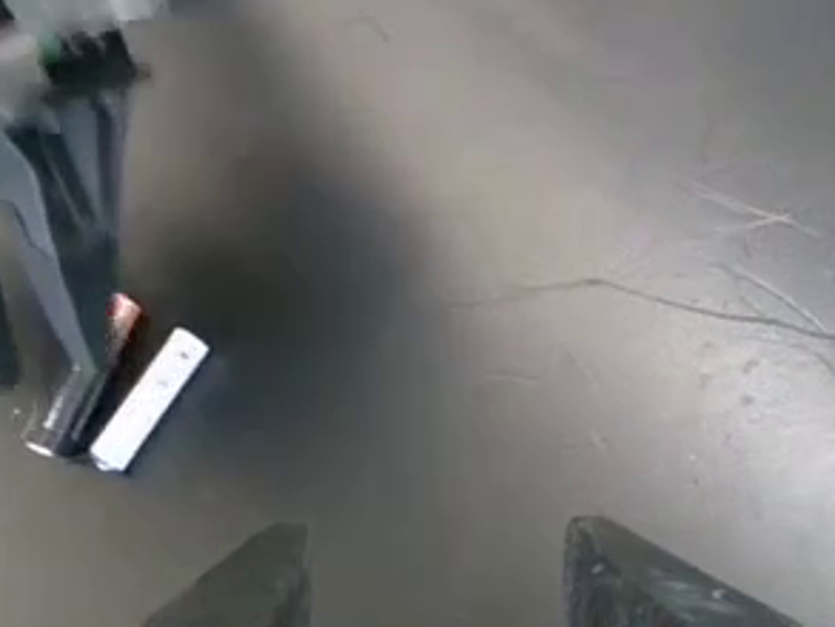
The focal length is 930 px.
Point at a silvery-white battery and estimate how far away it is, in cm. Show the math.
Pixel: (178, 363)
Edges: (100, 468), (196, 336)
Span in the image = √((196 − 100)² + (468 − 336)²) = 163 px
Physical span ≈ 4.4 cm
Depth = focal length × physical span / span in the image = 930 × 4.4 / 163 = 25.1 cm
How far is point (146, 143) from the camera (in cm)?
29.7
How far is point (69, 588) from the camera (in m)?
0.249
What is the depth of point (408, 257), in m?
0.243
